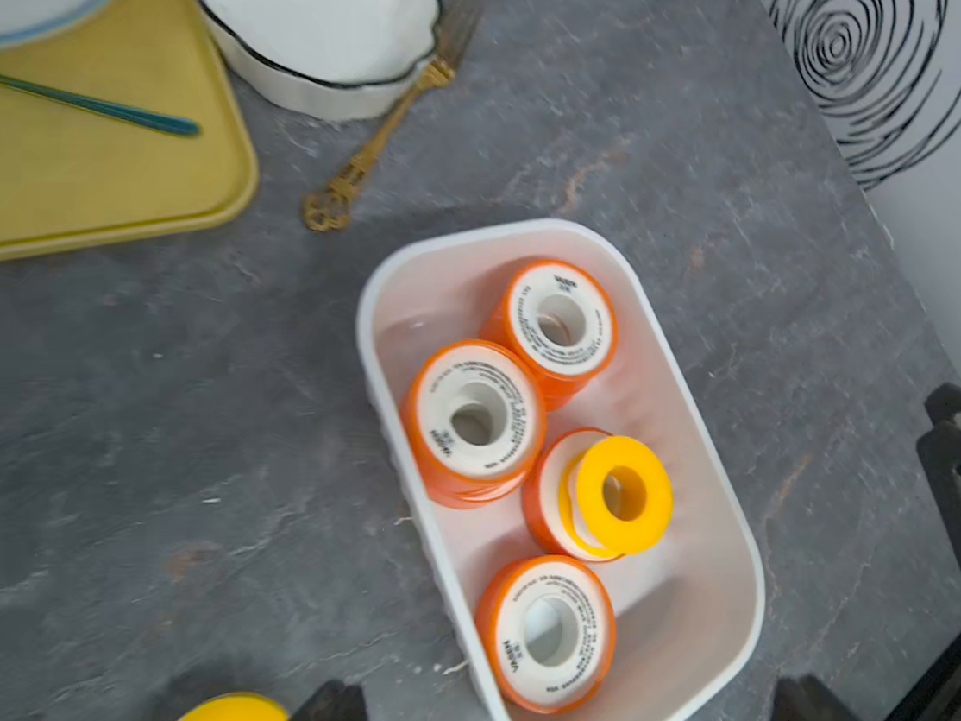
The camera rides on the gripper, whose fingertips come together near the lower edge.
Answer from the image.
- how should u move the fingers to reach the yellow-flanged spool at (236, 719) (side, height, depth)
Options: 13.4 centimetres to the left, then 13.4 centimetres up, then 8.8 centimetres forward | 13.4 centimetres to the left, then 13.4 centimetres down, then 8.8 centimetres forward | 13.4 centimetres to the right, then 13.4 centimetres down, then 8.8 centimetres forward | 13.4 centimetres to the right, then 13.4 centimetres up, then 8.8 centimetres forward
- 13.4 centimetres to the left, then 13.4 centimetres down, then 8.8 centimetres forward
- Should the end effector go left or right so it's aligned with the white storage box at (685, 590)?
Options: right | left
- right
- Tell me how far the end effector's fingertips are from the orange sealing tape spool at (552, 319).
Options: 24.9 centimetres | 12.7 centimetres | 49.0 centimetres
- 24.9 centimetres
- Is the gripper going to be short of the white storage box even after moving 10 centimetres in the direction it points?
Options: No | Yes
- Yes
